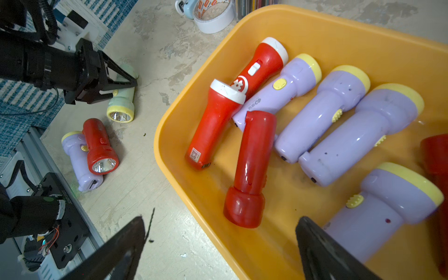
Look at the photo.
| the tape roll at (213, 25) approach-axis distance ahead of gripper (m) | 0.320 |
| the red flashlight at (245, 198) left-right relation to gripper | right |
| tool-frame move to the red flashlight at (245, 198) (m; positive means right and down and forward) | 0.025, 0.046, 0.066 |
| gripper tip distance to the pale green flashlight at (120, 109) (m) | 0.315 |
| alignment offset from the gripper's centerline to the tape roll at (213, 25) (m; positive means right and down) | -0.018, -0.137 |
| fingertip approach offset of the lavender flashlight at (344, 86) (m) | 0.117 |
